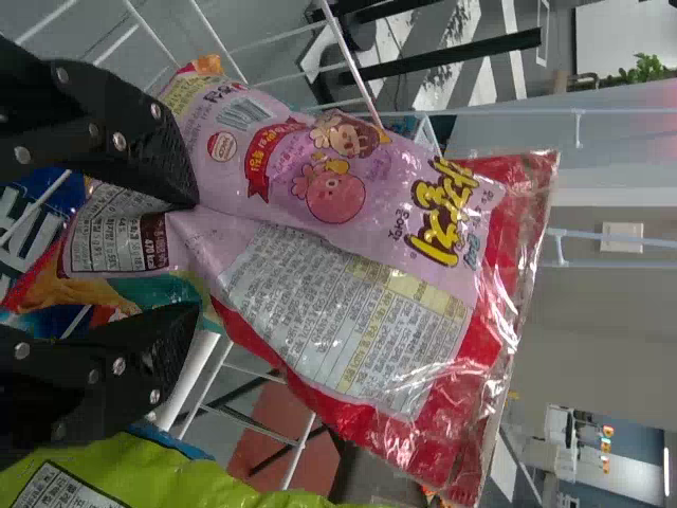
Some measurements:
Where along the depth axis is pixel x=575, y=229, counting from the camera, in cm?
144.7
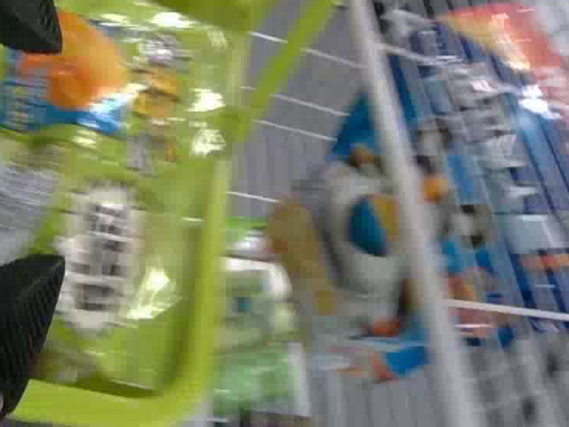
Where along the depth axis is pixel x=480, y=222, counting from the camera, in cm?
43.6
